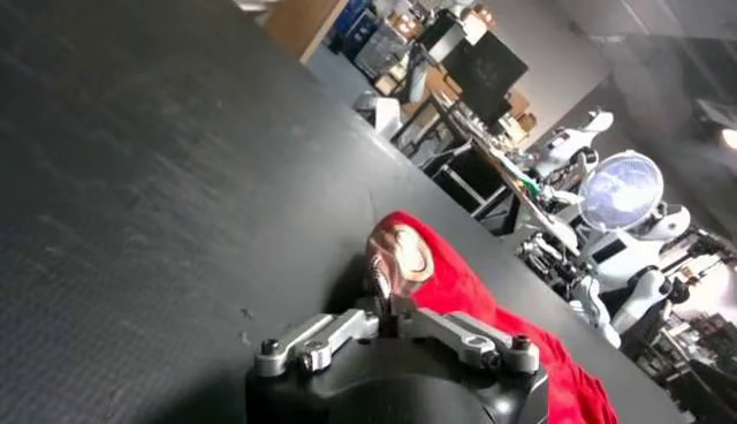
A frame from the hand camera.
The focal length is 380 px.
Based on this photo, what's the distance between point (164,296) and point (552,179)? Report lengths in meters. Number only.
3.09
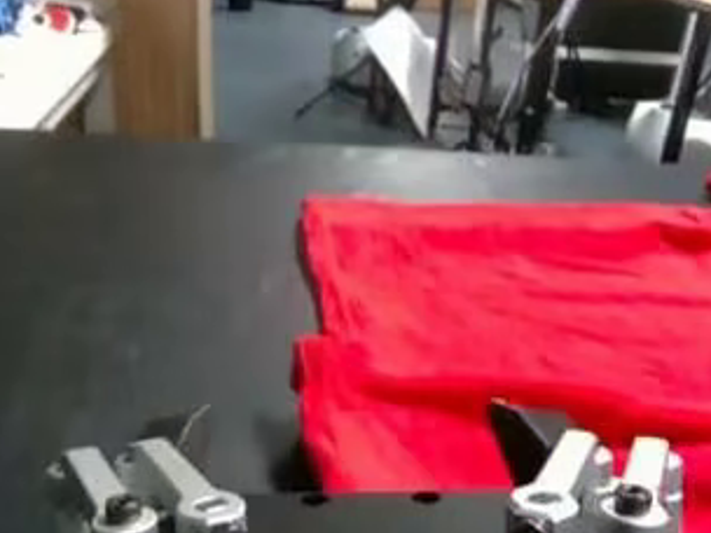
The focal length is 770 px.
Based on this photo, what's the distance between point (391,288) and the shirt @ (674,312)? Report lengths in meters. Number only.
0.15
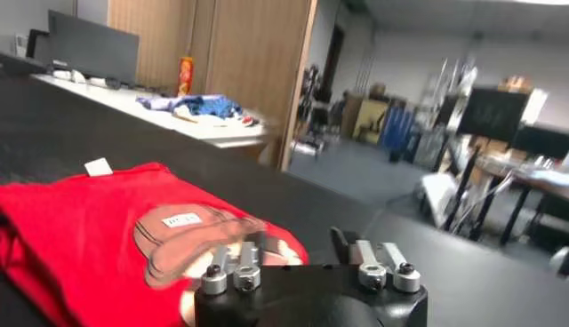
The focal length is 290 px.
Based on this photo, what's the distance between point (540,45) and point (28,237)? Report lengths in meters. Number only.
8.04
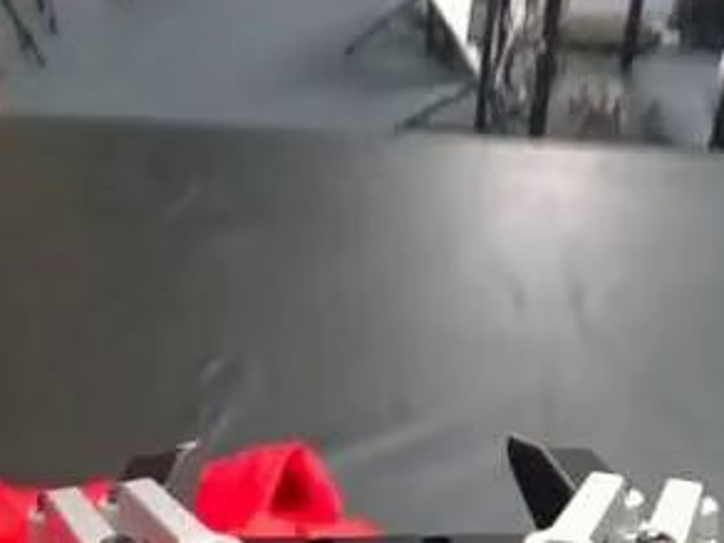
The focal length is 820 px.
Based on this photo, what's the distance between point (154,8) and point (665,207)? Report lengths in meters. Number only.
3.91
